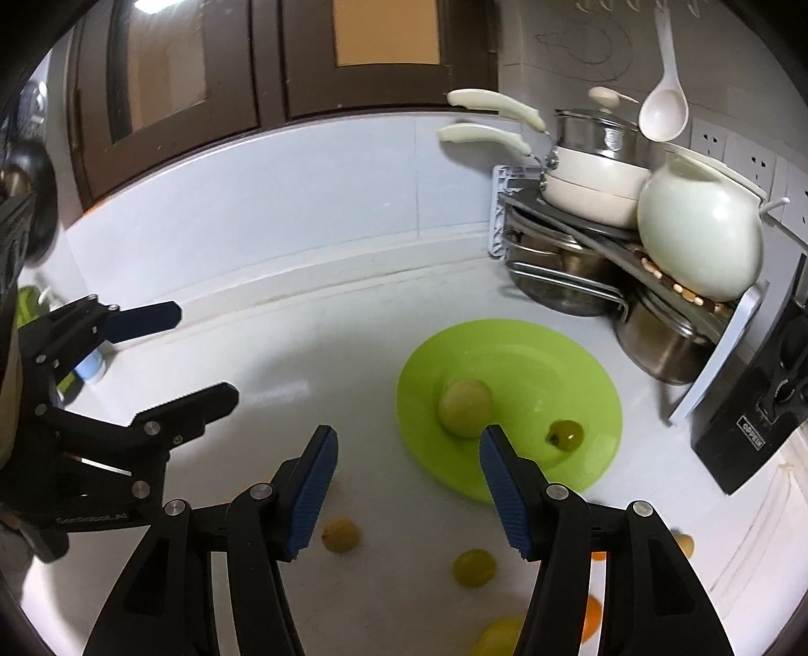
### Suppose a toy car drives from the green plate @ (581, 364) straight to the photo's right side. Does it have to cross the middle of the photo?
no

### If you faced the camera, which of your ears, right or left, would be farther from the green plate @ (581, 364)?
right

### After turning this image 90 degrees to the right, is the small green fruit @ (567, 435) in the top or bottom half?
bottom

